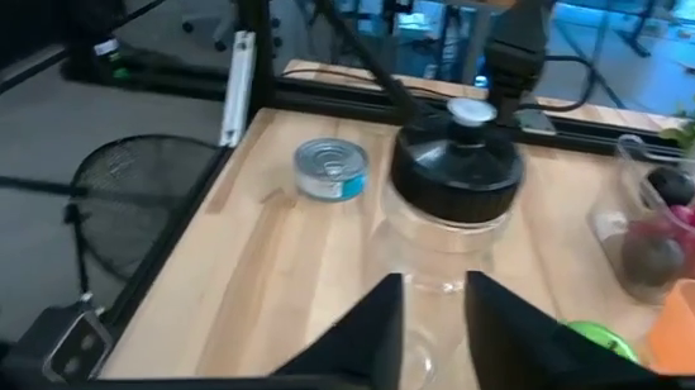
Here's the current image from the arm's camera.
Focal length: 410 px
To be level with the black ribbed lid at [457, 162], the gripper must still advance 9.0cm.
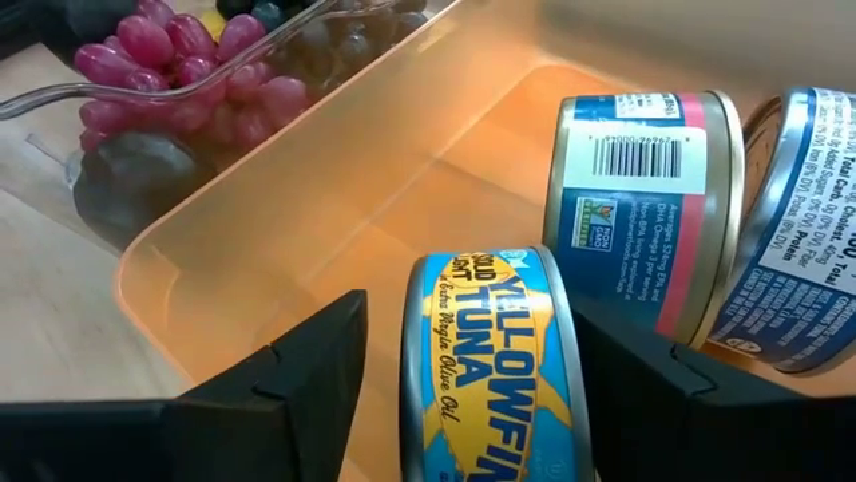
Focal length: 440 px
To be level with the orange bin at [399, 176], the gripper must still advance 11.0cm.
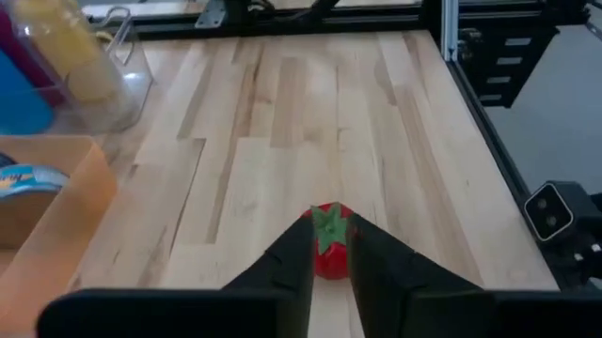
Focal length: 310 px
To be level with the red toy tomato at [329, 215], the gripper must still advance 13.1cm.
